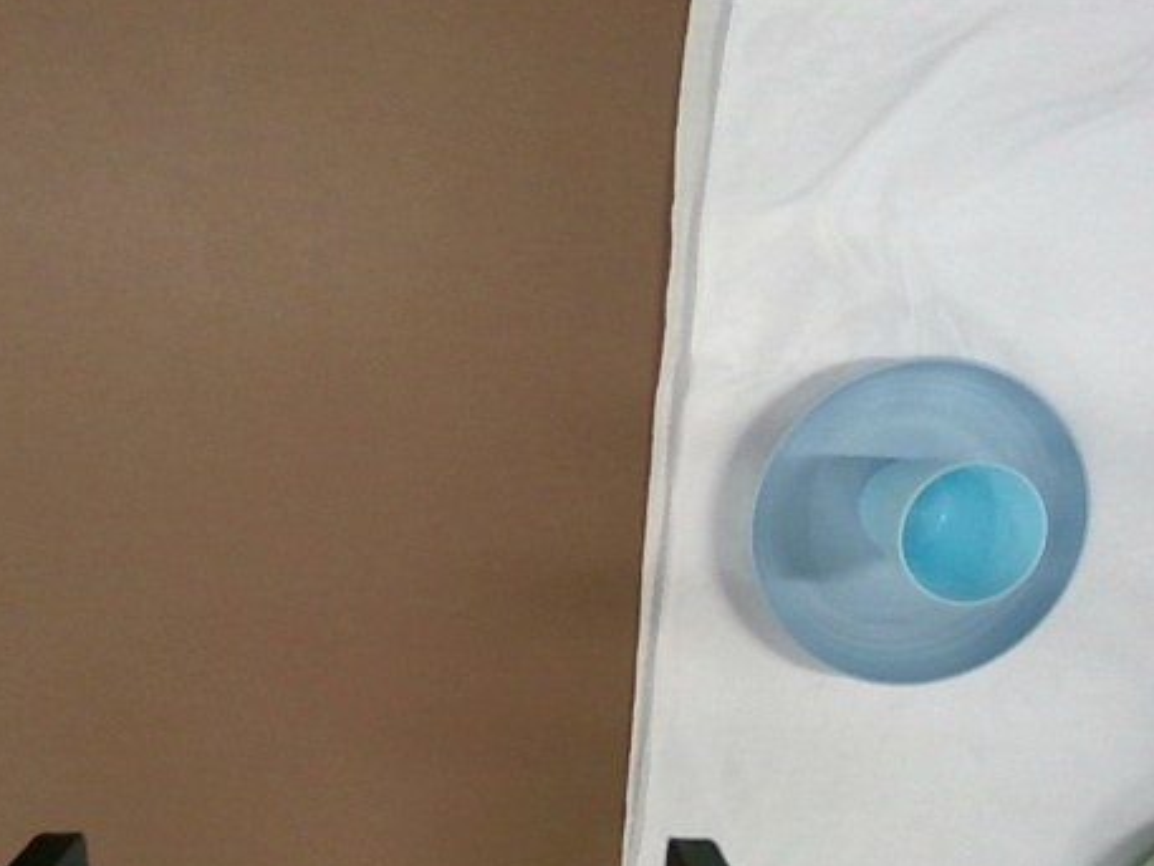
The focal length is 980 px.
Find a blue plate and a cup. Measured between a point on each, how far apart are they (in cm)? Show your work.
Blue plate: pixel (842, 602), depth ~ 59.8 cm
Cup: pixel (960, 526), depth ~ 55.5 cm
Offset in the image plane ~ 6.9 cm
Depth offset = 59.8 - 55.5 = 4.3 cm
Total distance = sqrt(offset in the image plane**2 + depth offset**2) = sqrt(6.9**2 + 4.3**2) = 8.1 cm
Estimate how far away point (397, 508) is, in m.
0.607
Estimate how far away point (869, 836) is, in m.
0.641
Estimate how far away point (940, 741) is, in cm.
62.6
